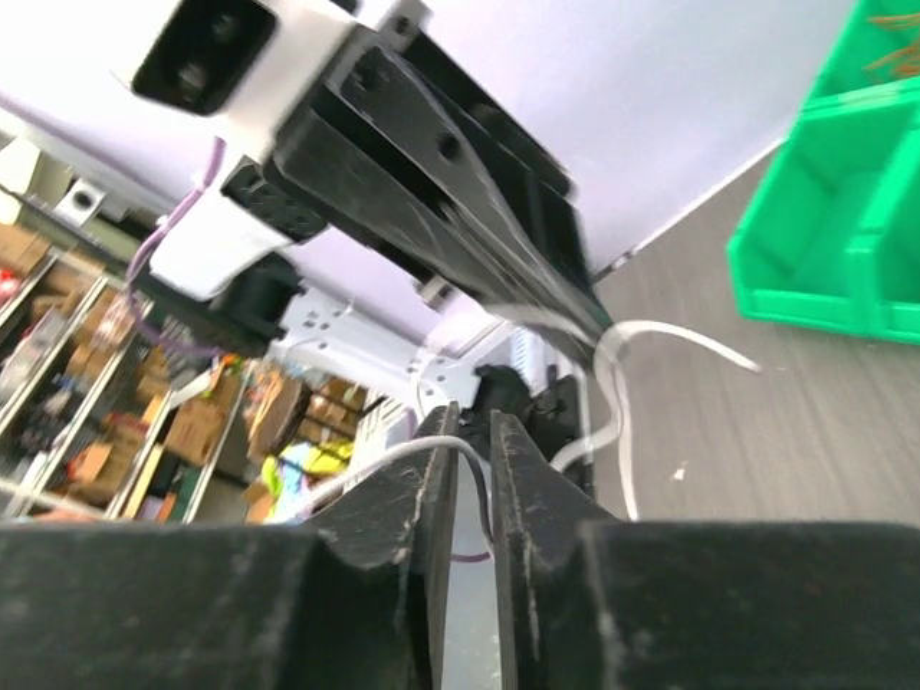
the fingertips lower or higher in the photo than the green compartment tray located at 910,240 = lower
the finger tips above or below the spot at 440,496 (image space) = above
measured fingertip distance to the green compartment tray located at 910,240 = 43.0 cm
